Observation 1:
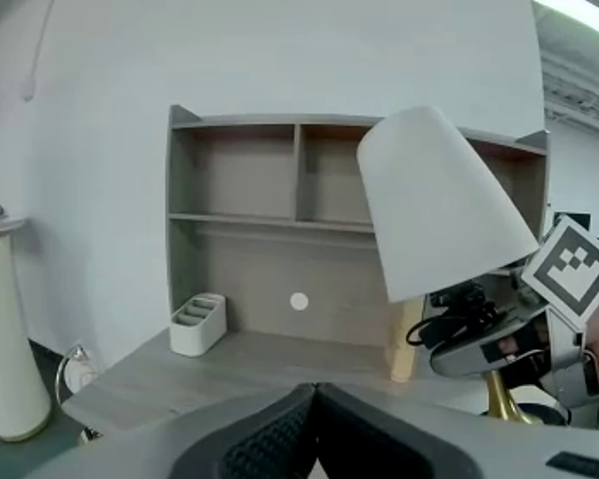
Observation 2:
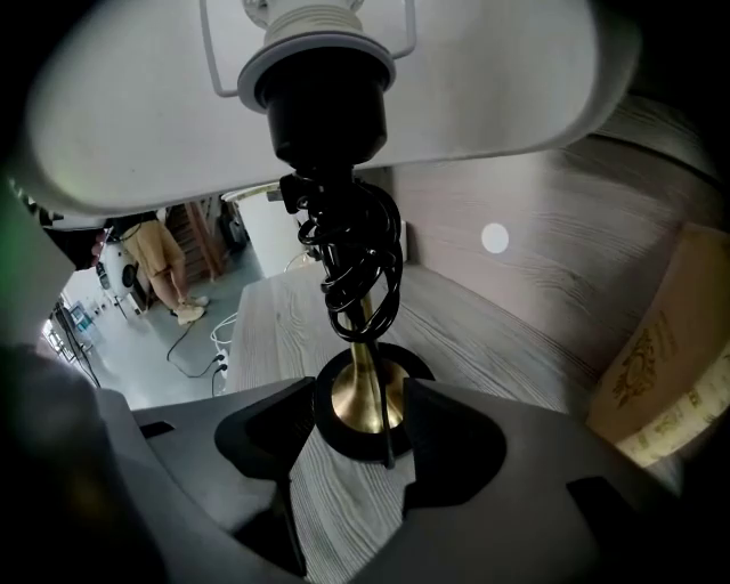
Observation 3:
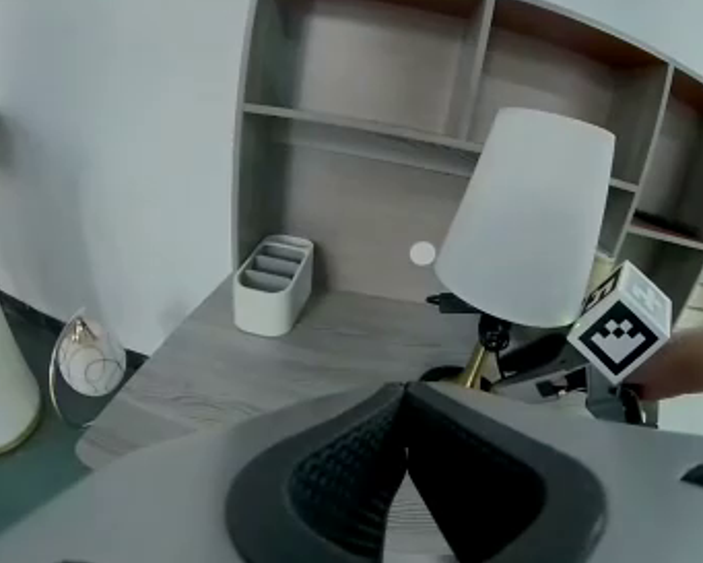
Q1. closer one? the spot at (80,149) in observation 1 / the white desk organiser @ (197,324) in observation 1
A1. white desk organiser @ (197,324) in observation 1

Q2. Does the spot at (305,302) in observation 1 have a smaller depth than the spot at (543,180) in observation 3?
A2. Nope.

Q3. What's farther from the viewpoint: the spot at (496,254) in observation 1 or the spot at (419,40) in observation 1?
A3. spot at (419,40) in observation 1

